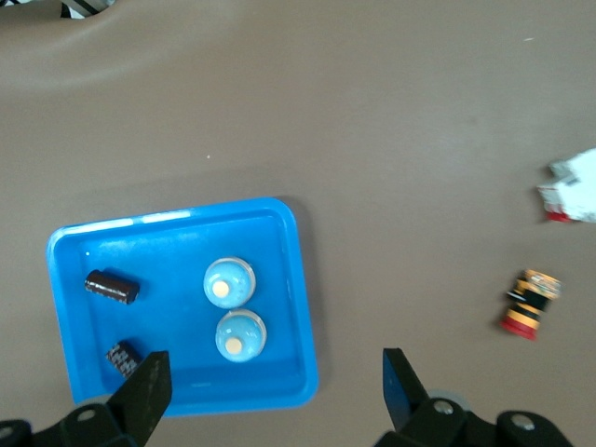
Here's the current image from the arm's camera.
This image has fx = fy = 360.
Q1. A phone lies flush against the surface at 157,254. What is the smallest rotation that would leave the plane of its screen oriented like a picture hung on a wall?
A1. Approx. 89 deg

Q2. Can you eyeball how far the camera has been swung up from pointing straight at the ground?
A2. Approx. 8 deg

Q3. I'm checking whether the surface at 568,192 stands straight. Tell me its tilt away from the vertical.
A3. Approx. 89 deg

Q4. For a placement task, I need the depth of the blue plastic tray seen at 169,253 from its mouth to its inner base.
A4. Approx. 0.032 meters

